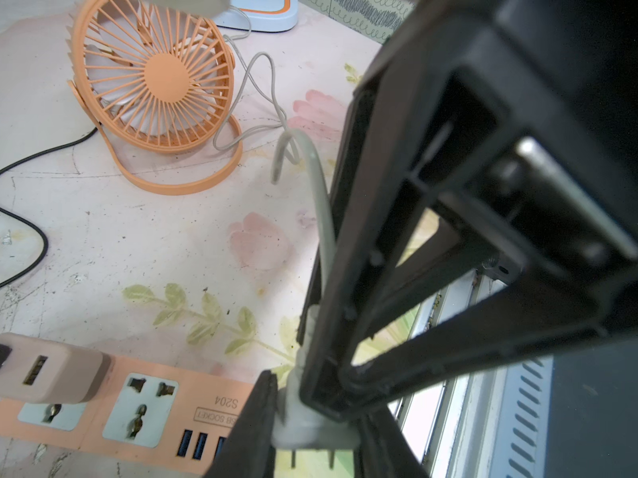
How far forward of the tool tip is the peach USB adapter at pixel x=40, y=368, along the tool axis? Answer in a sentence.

Ignoring sideways offset, the peach USB adapter at pixel x=40, y=368 is ahead of the fingertips along the gripper's axis by 3.1 centimetres.

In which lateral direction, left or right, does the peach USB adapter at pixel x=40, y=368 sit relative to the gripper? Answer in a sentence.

Compared with the jaws, the peach USB adapter at pixel x=40, y=368 is off to the left.

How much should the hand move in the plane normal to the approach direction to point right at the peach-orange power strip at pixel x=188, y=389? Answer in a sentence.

The in-plane displacement from the gripper axis to the peach-orange power strip at pixel x=188, y=389 amounts to 8.4 centimetres to the left and 8.1 centimetres down.

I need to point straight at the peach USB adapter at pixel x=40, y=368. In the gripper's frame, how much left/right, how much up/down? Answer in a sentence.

The alignment correction needed for the peach USB adapter at pixel x=40, y=368 in gripper coordinates is 14.0 centimetres to the left and 3.2 centimetres down.

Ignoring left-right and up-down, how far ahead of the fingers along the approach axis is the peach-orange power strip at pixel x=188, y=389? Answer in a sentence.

The gripper's remaining advance to be level with the peach-orange power strip at pixel x=188, y=389 is 5.4 centimetres.

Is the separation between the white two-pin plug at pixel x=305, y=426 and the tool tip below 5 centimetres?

Yes.

